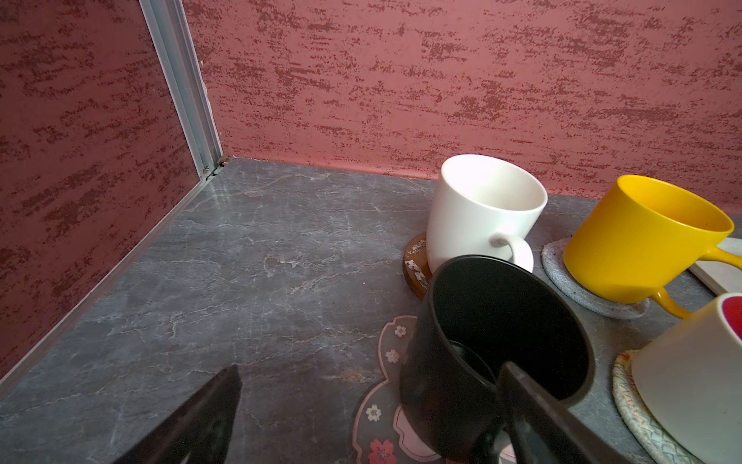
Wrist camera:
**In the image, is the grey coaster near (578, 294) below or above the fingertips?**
Above.

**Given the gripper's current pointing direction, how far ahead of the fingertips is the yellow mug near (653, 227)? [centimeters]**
About 13.0 centimeters.

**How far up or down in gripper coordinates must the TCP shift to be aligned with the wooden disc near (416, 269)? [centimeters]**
6.8 centimeters down.

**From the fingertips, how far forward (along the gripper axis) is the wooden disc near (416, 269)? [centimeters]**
About 16.4 centimeters.

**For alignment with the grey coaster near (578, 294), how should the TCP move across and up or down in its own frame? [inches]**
8.9 inches to the right, then 3.7 inches down.

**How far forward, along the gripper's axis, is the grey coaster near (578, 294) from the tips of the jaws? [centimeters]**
About 15.5 centimeters.

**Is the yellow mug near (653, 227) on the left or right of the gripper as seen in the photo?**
Right.

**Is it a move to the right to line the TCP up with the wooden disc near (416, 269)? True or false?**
True.

